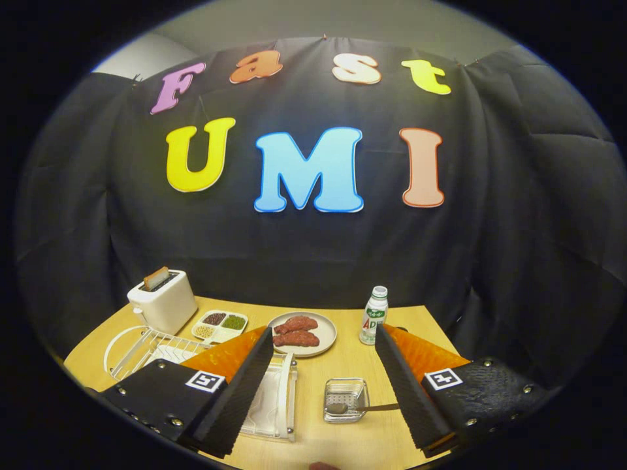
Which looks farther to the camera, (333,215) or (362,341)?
(333,215)

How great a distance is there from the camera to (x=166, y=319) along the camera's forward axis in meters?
0.449

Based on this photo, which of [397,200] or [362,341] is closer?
[362,341]

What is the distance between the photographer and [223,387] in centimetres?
6.1

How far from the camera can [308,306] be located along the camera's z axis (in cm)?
70.7

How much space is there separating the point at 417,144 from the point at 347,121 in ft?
0.780

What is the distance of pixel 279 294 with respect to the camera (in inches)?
27.90

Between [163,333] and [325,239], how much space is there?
593 millimetres

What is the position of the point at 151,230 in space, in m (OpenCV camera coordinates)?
(-0.669, -0.029, 0.693)

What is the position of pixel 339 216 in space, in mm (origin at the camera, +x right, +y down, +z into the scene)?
(77, -64, 634)

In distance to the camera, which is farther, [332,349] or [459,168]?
[459,168]

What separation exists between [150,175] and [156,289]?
53.5cm

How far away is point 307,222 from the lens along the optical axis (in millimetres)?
650

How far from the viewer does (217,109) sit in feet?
1.963

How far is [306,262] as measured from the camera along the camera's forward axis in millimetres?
676

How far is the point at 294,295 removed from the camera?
2.309ft

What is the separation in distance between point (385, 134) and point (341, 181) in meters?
0.231

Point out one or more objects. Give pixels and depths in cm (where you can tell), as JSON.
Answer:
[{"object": "white toaster", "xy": [163, 301], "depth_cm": 45.6}, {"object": "small clear basket", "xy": [345, 399]}, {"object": "white wire dish rack", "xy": [140, 348]}, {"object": "clear plastic tray", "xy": [275, 405]}, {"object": "round beige plate", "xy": [323, 329], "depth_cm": 55.4}, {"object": "small drink bottle", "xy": [373, 315], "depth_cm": 45.3}]
